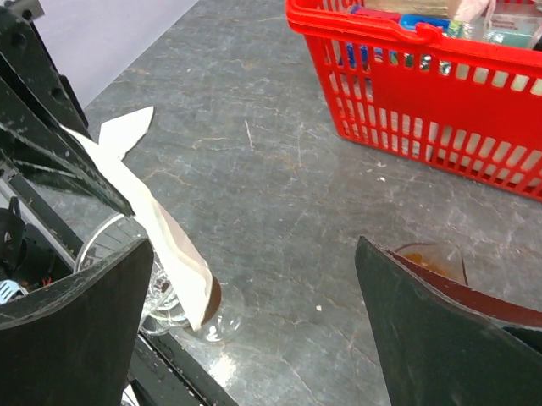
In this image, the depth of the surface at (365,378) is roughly 41.4 centimeters.
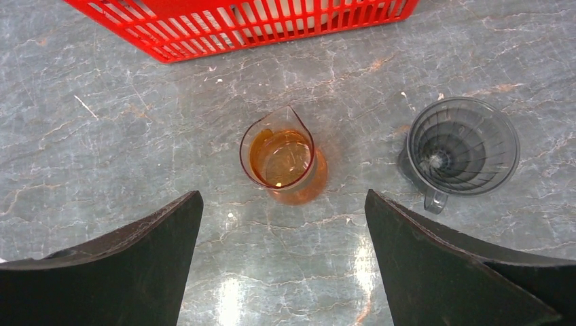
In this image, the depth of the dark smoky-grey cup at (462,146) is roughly 34.2 centimeters.
